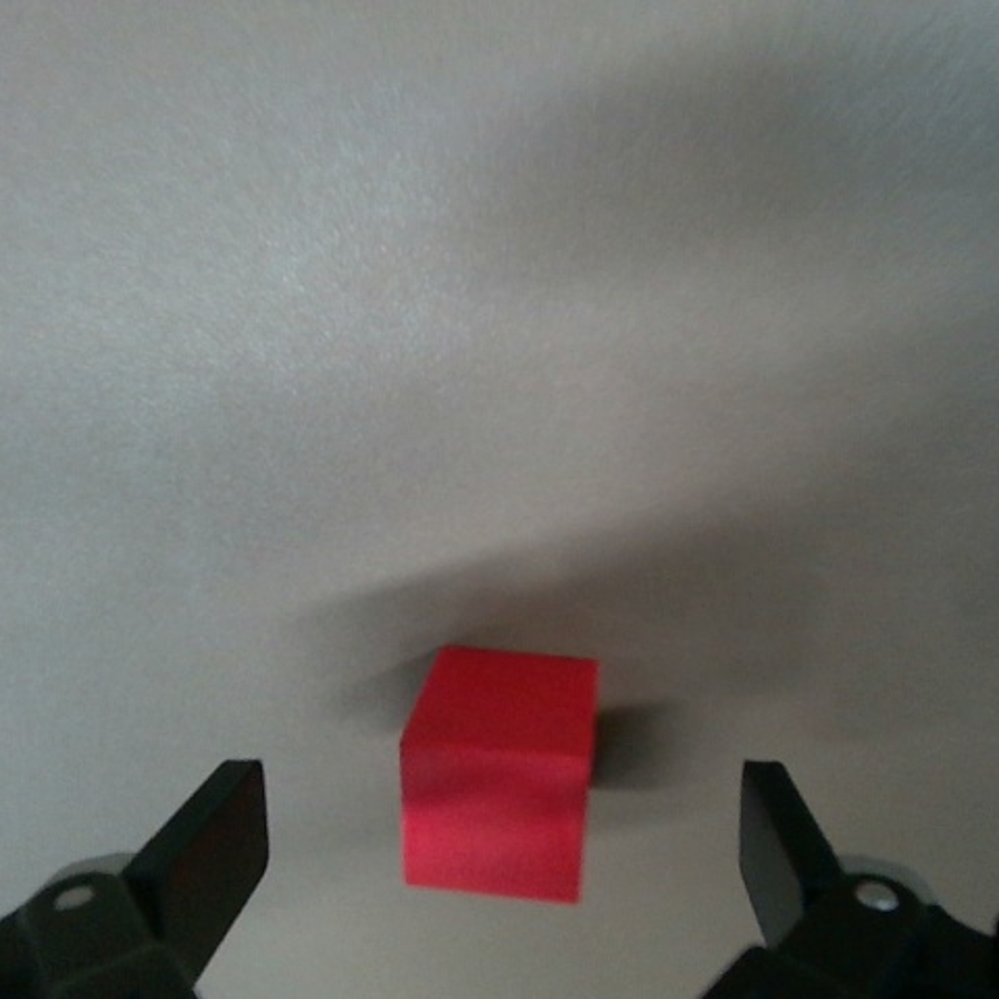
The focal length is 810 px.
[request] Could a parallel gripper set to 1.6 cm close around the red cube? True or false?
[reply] false
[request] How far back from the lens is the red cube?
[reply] 14.9 cm
